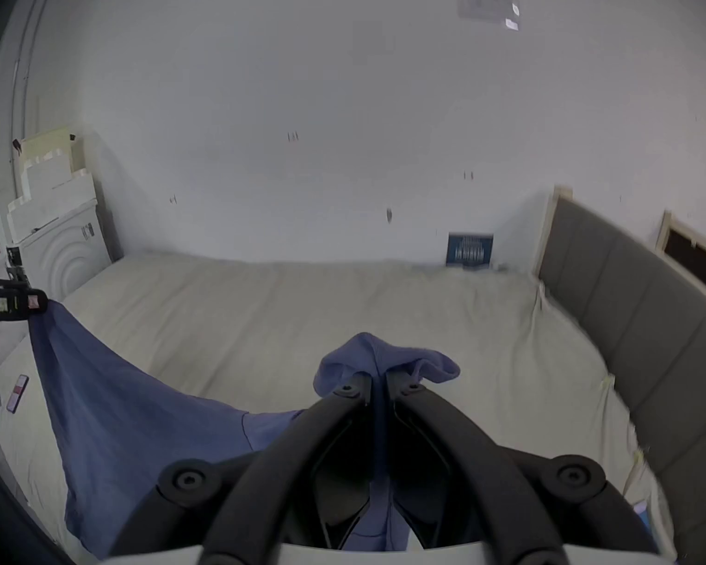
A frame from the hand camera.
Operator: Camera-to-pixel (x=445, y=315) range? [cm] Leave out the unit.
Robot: 70.6
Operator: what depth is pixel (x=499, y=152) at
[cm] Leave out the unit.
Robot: 72.0
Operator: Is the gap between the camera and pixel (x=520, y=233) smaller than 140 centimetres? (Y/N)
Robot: Y.
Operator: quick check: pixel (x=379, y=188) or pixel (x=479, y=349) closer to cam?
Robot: pixel (x=479, y=349)
